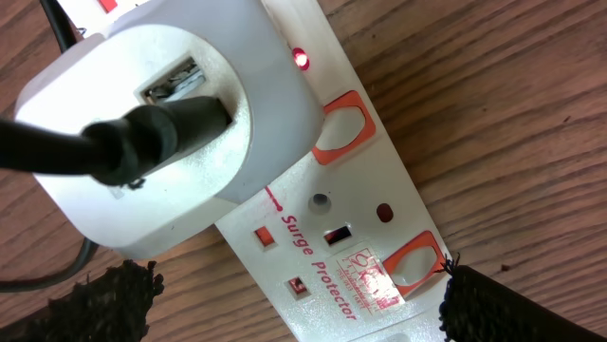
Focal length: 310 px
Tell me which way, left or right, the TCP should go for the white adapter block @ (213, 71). left
